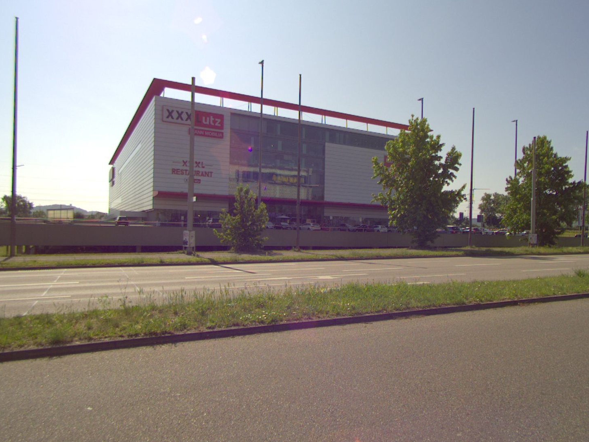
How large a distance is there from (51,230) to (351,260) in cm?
1851

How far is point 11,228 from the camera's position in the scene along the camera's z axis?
19.3m

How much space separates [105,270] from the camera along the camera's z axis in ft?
47.3

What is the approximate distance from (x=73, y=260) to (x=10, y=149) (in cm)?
745

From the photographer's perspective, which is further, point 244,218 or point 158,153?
point 158,153

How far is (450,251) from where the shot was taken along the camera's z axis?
85.1ft

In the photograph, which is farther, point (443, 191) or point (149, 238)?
point (443, 191)

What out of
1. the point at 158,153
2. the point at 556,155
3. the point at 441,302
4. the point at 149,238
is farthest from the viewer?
the point at 158,153

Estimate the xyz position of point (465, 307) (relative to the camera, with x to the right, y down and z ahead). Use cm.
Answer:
(295, 144, 701)

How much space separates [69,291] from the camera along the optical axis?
9.19 meters

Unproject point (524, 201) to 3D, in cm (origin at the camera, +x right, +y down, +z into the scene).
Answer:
(2266, -181, 4044)

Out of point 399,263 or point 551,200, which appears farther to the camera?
point 551,200

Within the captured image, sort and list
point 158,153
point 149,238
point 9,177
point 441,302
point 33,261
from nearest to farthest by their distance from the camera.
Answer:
point 441,302
point 33,261
point 9,177
point 149,238
point 158,153

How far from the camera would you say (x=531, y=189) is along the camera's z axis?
123ft

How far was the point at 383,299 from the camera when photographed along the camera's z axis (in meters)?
6.75

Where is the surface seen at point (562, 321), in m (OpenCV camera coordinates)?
(4.13, 1.50, 6.30)

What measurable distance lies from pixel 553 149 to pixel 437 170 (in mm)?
14387

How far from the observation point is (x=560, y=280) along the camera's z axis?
31.8 ft

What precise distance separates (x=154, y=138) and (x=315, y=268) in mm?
70601

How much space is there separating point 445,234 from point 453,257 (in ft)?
66.8

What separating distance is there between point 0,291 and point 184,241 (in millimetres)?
13754

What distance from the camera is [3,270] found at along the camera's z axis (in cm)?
1462

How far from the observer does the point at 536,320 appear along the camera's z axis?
637 cm
